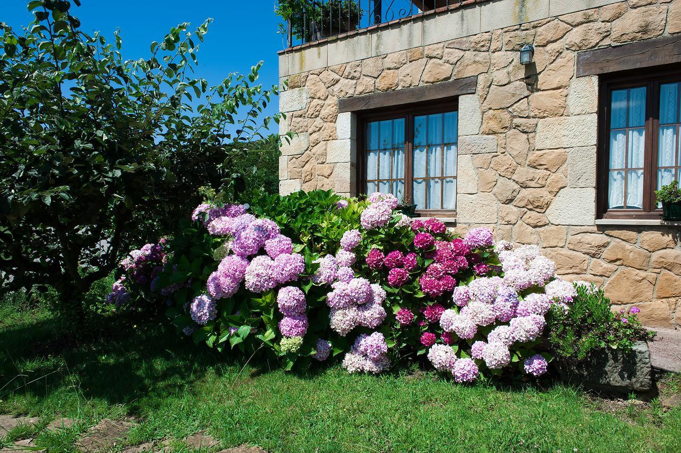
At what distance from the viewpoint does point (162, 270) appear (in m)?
3.98

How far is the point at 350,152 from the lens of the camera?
5.83 meters

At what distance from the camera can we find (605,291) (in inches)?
168

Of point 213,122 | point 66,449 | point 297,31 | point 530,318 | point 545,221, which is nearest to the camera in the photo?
point 66,449

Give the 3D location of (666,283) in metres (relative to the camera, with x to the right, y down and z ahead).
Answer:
(3.07, 0.53, 4.03)

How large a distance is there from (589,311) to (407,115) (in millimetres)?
3499

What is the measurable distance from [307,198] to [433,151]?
2.32 metres

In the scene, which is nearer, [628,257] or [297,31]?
[628,257]

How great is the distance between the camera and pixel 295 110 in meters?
6.30

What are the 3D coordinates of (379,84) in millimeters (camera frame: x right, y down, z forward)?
(512, -1858, 5609)

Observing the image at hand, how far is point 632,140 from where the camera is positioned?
4.34m

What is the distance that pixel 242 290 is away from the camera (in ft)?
11.1

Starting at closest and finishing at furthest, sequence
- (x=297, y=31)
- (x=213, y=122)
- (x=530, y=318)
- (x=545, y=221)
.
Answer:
(x=530, y=318) < (x=213, y=122) < (x=545, y=221) < (x=297, y=31)

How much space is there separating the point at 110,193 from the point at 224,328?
132 cm

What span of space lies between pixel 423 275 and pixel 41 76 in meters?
2.88

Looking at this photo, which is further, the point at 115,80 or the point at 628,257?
the point at 628,257

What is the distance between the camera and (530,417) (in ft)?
8.09

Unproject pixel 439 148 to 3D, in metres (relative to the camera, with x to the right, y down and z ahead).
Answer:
(1.27, -1.00, 5.48)

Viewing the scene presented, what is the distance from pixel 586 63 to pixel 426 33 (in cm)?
184

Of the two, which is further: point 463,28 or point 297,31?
point 297,31

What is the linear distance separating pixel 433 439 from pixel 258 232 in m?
1.90

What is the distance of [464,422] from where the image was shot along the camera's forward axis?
2.41 metres

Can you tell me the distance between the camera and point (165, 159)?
10.8ft
